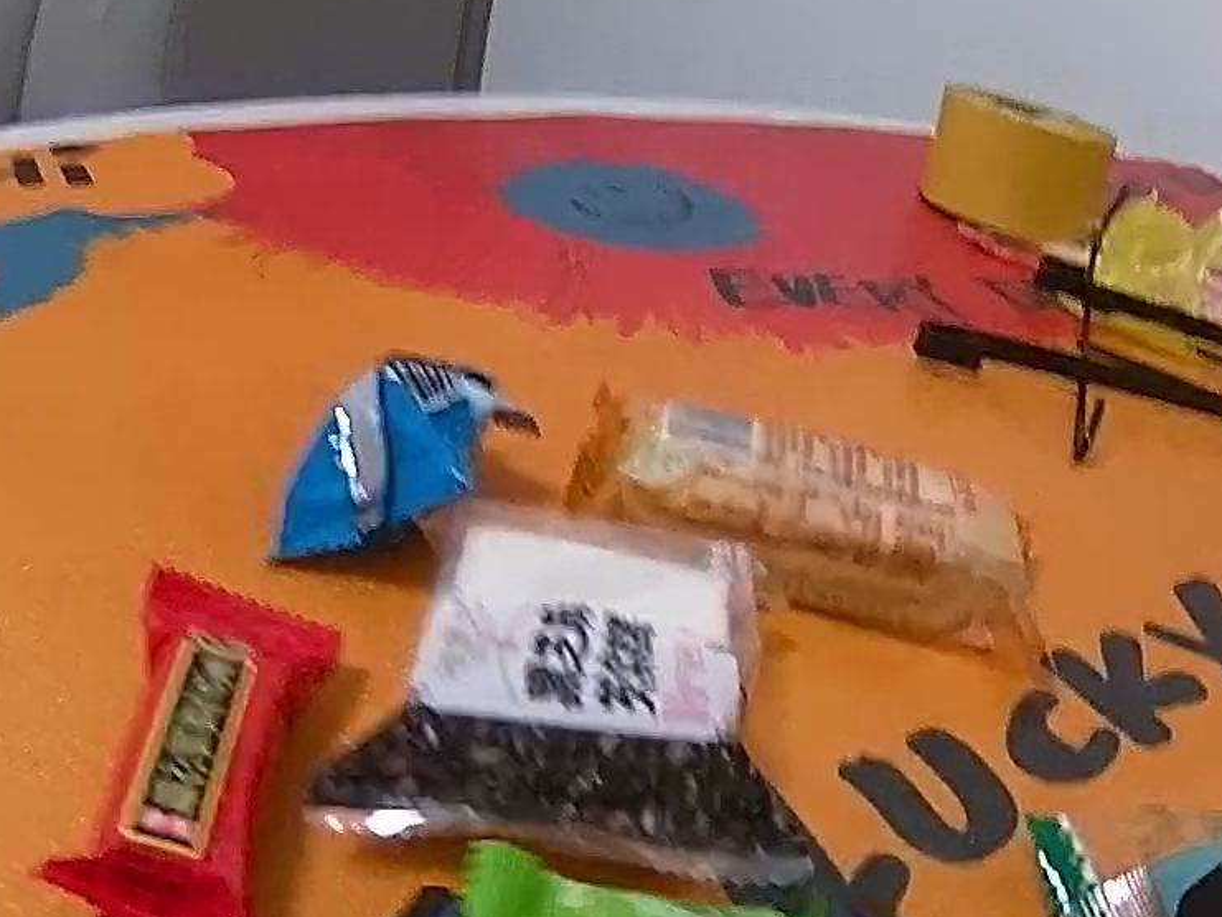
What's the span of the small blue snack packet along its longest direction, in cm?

5.6

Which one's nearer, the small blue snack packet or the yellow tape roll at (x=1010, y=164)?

small blue snack packet

